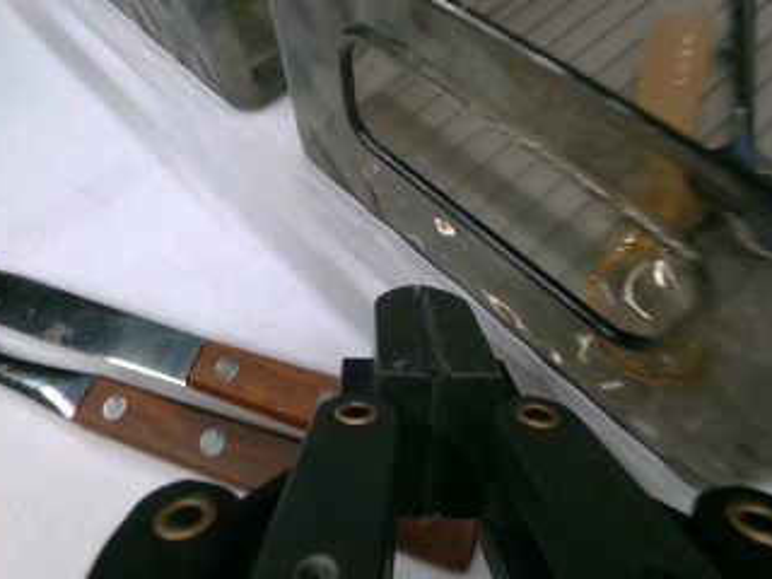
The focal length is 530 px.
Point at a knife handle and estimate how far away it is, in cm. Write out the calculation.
Pixel: (268, 387)
Edge pixels: (254, 411), (270, 360)
Size in pixels = √((270 - 254)² + (411 - 360)²) = 53 px
Actual size ≈ 1.2 cm
Depth = focal length × actual size / size in pixels = 530 × 1.2 / 53 = 12.0 cm
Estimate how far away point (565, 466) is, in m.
0.059
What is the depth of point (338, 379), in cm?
12.3
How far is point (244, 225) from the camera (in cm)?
15.8
